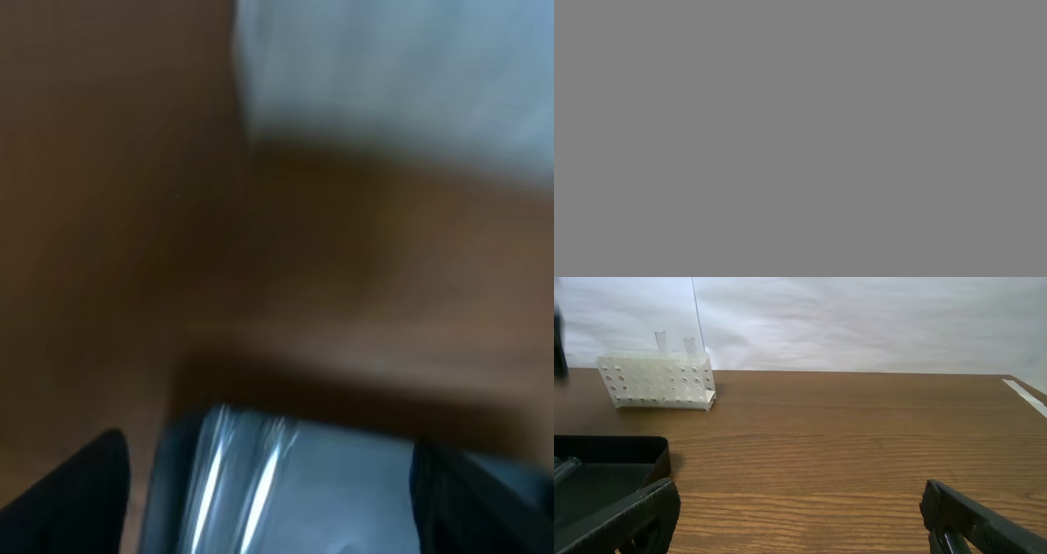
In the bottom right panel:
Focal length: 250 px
1. How much does the wrist need to advance for the fingertips to be even with the perforated rack at column 658, row 381 (inches)? Digits only.
12.5
2. Say whether the tube at column 563, row 465 is less than 7 inches from the pincer tips. True or false?
false
3. Compute the lateral displacement of the perforated rack at column 658, row 381 from the center of the fingertips. Answer in inches.
left 10.6
